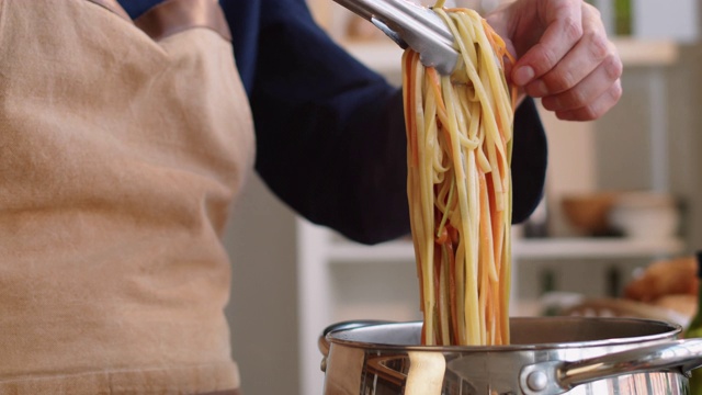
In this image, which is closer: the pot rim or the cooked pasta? the pot rim
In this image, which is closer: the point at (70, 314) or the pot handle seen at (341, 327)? the pot handle seen at (341, 327)
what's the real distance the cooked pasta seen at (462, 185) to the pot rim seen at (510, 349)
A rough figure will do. 22cm
